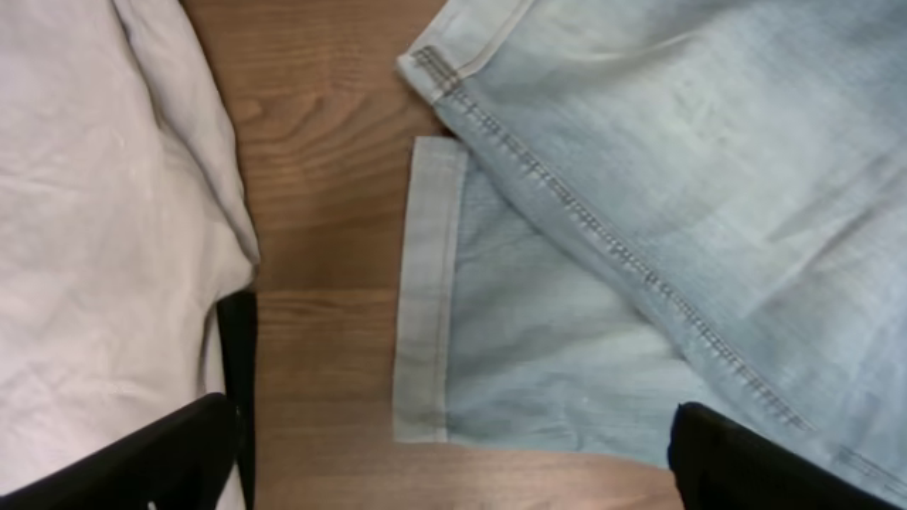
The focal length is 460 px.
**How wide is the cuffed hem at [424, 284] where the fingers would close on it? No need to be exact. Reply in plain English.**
In reality, the cuffed hem at [424, 284] is 3cm wide.

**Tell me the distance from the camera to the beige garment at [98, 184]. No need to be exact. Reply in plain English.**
Measured from the camera, the beige garment at [98, 184] is 26cm away.

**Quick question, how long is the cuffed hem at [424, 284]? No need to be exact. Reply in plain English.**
Tip to tip, the cuffed hem at [424, 284] measures about 21cm.

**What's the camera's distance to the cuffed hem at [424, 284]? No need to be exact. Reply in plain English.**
The camera is separated from the cuffed hem at [424, 284] by 30cm.

